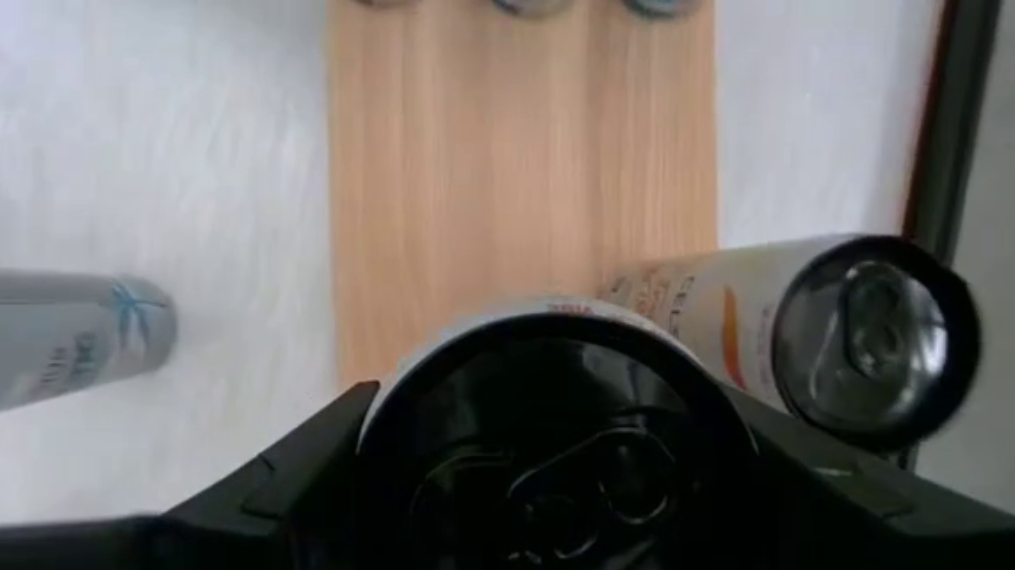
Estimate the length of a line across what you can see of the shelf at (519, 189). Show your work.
Real span: about 19.9 cm
Edge pixels: (332, 192), (717, 187)
Apparent span = sqrt((717 - 332)^2 + (192 - 187)^2) = 385 px
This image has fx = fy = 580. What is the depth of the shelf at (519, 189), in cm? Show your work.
Distance = focal length * real span / apparent span = 580 * 19.9 / 385 = 30.0 cm
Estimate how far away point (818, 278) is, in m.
0.146
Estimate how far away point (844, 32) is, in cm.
34.8
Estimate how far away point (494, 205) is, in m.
0.294
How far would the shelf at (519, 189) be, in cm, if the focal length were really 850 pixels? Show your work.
Distance = focal length * real span / apparent span = 850 * 19.9 / 385 = 43.9 cm
